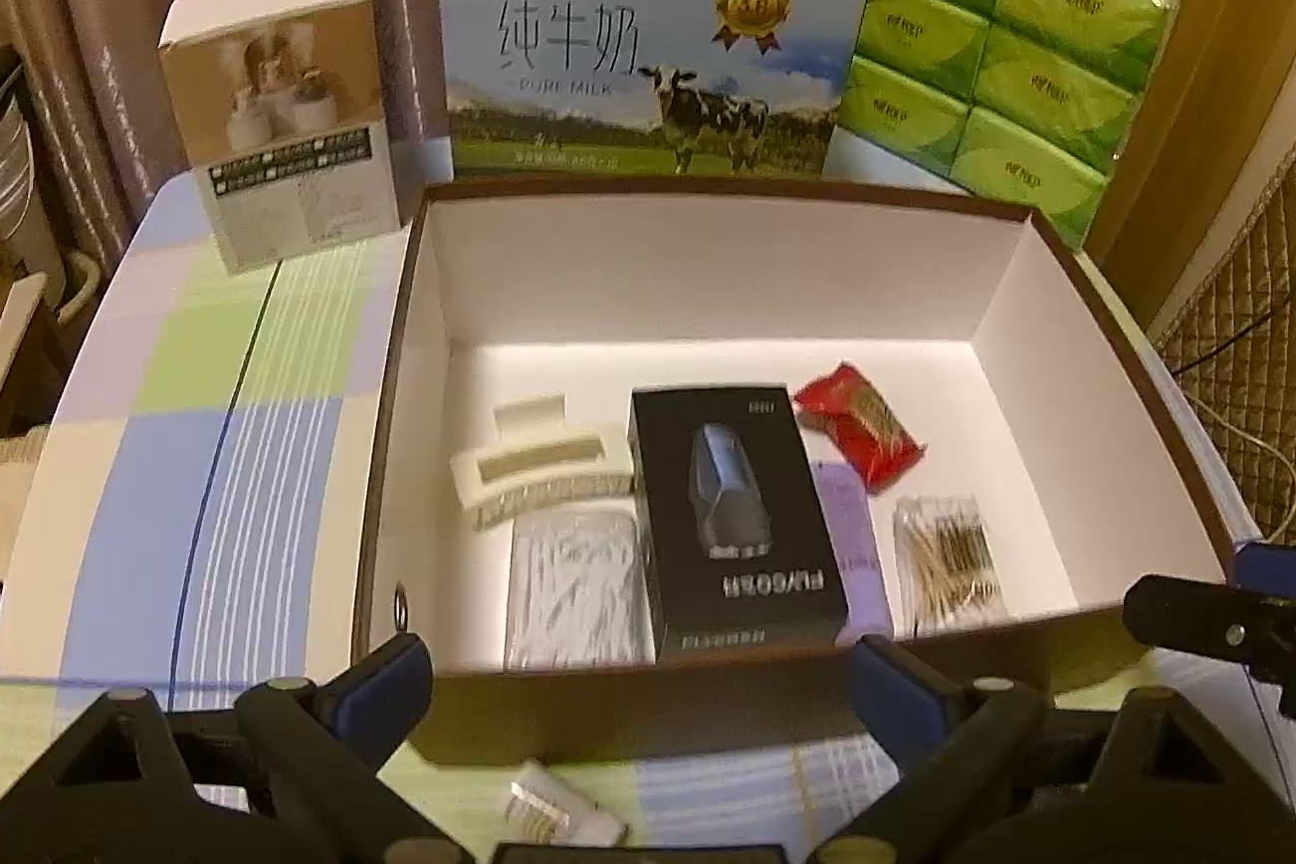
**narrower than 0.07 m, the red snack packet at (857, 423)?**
Yes

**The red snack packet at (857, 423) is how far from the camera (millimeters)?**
372 mm

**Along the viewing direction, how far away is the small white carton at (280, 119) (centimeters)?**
37.3 cm

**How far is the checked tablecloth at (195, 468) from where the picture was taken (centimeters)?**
35.5 cm

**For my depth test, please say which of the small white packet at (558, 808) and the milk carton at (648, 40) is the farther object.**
The milk carton

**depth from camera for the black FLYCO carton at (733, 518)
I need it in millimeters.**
311 mm

